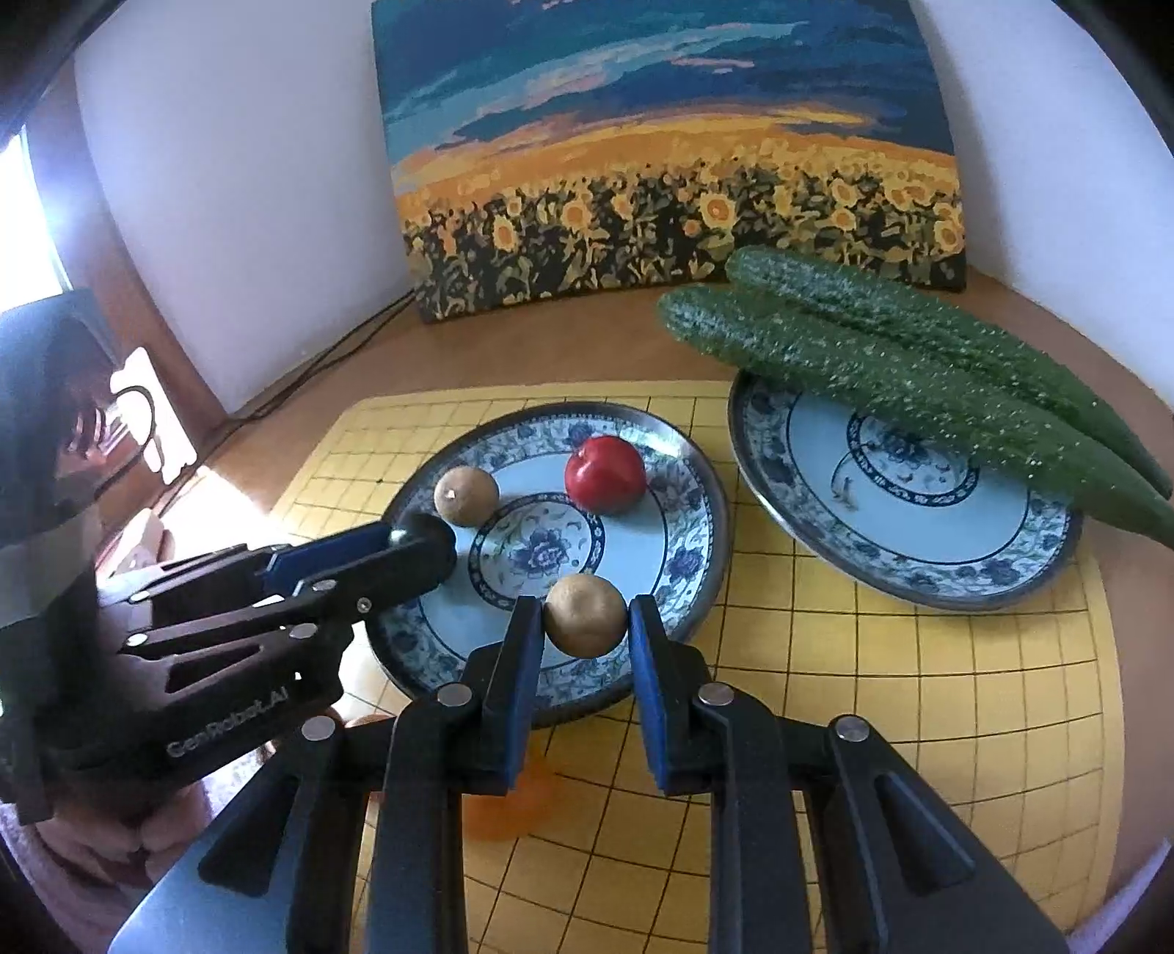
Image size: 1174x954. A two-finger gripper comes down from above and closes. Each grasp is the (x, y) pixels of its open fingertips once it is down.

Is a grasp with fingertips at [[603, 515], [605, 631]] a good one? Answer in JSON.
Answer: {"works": false, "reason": "finger_hits_object"}

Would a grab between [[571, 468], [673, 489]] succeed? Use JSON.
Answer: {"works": true}

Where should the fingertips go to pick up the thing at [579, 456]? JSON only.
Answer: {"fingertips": [[529, 507], [693, 481]]}

